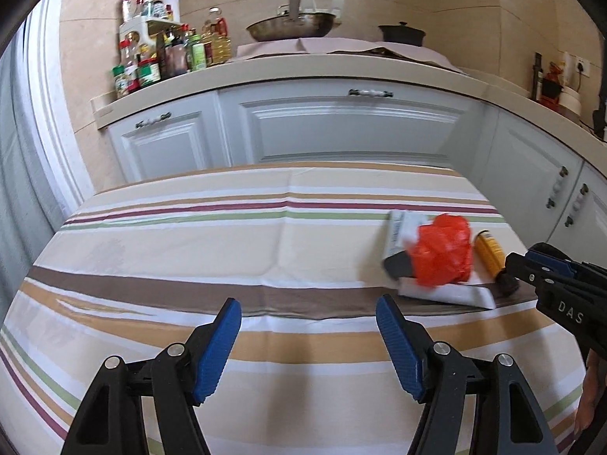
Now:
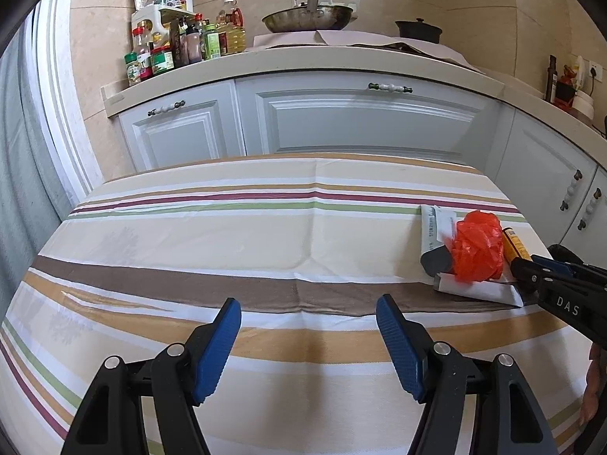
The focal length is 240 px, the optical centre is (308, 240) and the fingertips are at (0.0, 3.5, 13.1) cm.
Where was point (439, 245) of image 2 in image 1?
[399, 250]
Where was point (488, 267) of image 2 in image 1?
[449, 270]
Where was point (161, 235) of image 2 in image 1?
[145, 246]
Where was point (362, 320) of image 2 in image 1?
[322, 323]
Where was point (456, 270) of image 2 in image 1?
[417, 274]
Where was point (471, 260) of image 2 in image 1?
[431, 265]
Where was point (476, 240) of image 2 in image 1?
[436, 244]
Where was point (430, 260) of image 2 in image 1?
[393, 265]
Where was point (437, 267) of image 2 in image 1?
[399, 271]
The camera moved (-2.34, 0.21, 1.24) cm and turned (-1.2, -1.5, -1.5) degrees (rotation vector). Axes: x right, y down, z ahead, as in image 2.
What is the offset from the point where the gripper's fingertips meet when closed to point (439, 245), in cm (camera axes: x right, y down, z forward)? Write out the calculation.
Same point in image 1: (399, 250)
Lens distortion: too large to triangulate
Depth ≈ 16.2 cm
Right of the camera ≈ 9.9 cm
Down from the camera ≈ 0.4 cm
From the fingertips = (right, down, depth) - fingertips = (9.9, 0.4, 16.2) - (0.0, 3.5, 13.1) = (9.9, -3.1, 3.1) cm
Between the fingers? no
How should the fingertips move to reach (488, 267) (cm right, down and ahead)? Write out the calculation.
Same point in image 1: (449, 270)
Lens distortion: too large to triangulate
Depth ≈ 13.2 cm
Right of the camera ≈ 12.6 cm
Down from the camera ≈ 1.8 cm
From the fingertips = (right, down, depth) - fingertips = (12.6, 1.8, 13.2) - (0.0, 3.5, 13.1) = (12.6, -1.7, 0.1) cm
Between the fingers? no
